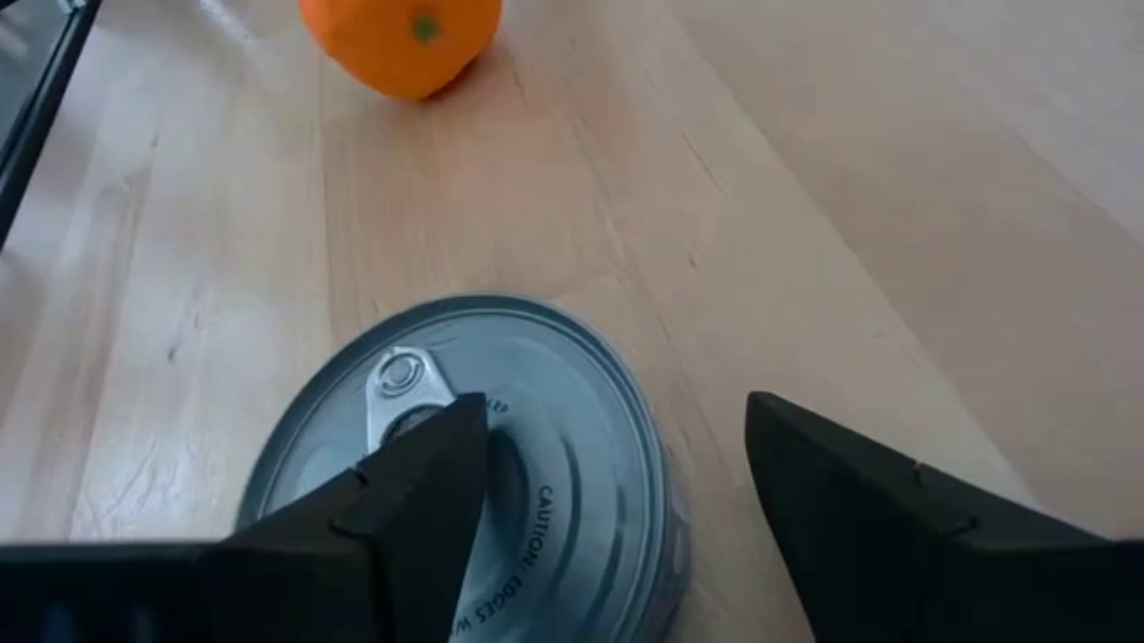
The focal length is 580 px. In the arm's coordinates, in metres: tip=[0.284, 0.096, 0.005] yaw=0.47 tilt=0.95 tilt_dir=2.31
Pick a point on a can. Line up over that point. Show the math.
Can: pixel (563, 474)
Spot straight below the gripper: (625, 415)
Gap right in the image ≈ -0.010 m
Gap up in the image ≈ -0.012 m
Image right, in the arm's axes = (cos(yaw), sin(yaw)) = (cos(0.47), sin(0.47)) = (0.892, 0.453)
Image up, in the arm's axes = (-sin(yaw), cos(yaw)) = (-0.453, 0.892)
Move = gap right · image right + gap up · image up = -0.010 · (0.892, 0.453) + (-0.012) · (-0.453, 0.892) = (-0.003, -0.015) m
New position = tip + move = (0.284, 0.096) + (-0.003, -0.015) = (0.281, 0.081) m
Distance to move = √((-0.003)² + (-0.015)²) = 0.015 m
Lined up before the move (within 0.02 m)? 0.015 < 0.02, so yes
